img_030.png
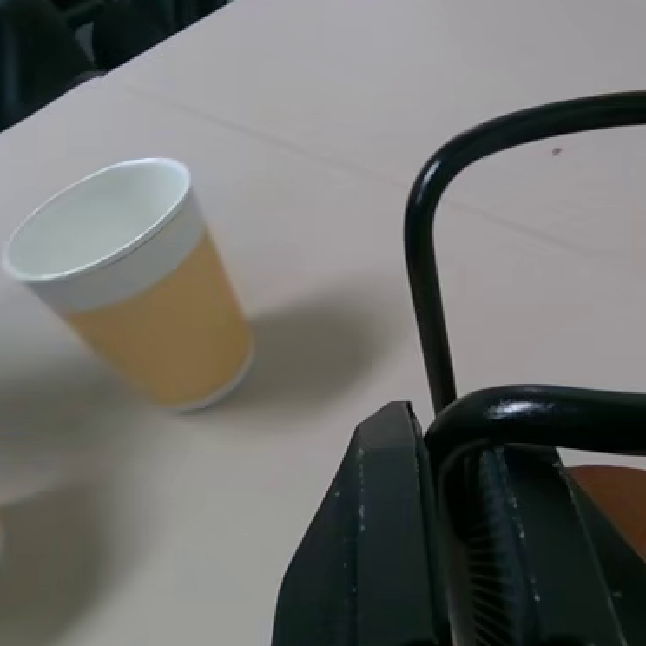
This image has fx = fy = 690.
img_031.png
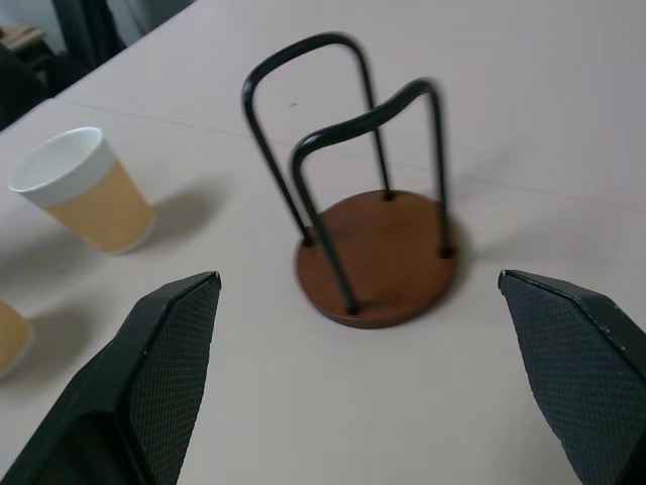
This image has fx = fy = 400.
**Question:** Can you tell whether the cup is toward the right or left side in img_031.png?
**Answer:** Left.

